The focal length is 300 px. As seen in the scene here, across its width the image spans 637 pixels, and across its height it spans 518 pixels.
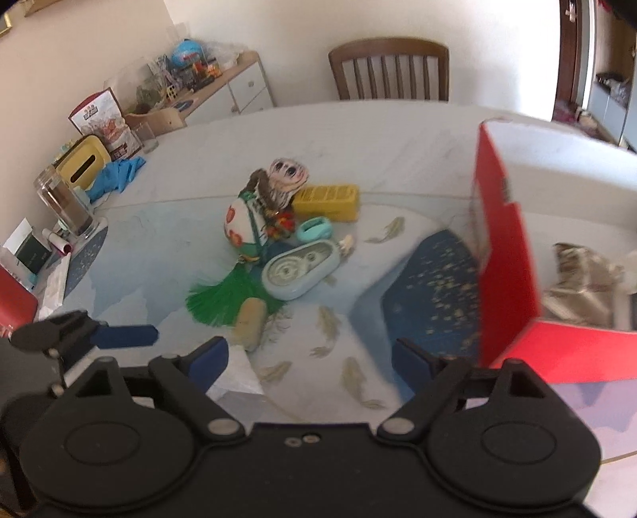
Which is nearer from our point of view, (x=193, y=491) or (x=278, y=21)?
(x=193, y=491)

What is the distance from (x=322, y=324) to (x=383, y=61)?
1.111m

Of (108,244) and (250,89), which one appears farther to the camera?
(250,89)

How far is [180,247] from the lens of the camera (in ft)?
1.262

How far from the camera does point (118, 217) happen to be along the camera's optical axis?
501 millimetres

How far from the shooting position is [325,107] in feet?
1.799

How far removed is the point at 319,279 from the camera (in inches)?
11.51

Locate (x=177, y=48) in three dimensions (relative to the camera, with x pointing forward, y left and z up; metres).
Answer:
(0.917, 0.590, 0.976)

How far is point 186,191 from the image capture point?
474mm

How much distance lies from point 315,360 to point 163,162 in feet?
1.946

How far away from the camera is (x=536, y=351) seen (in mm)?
137

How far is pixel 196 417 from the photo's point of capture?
57 millimetres

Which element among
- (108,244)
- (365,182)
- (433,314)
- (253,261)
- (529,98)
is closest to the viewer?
(433,314)

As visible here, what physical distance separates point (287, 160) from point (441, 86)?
97.1cm

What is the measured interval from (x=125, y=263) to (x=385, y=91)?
3.662 ft

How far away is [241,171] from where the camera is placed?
464 millimetres

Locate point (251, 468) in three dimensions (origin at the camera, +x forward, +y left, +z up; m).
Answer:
(0.044, 0.011, -0.036)

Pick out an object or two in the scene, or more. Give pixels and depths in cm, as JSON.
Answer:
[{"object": "dark blue mat", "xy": [430, 291], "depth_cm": 26.1}, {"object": "pale blue oval case", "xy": [300, 271], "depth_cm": 29.1}, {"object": "blue cloth", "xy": [118, 175], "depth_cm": 57.3}, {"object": "beige tube", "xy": [250, 322], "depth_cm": 26.9}, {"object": "green tassel", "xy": [224, 299], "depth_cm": 30.9}, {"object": "red open box", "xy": [508, 259], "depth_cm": 16.8}]
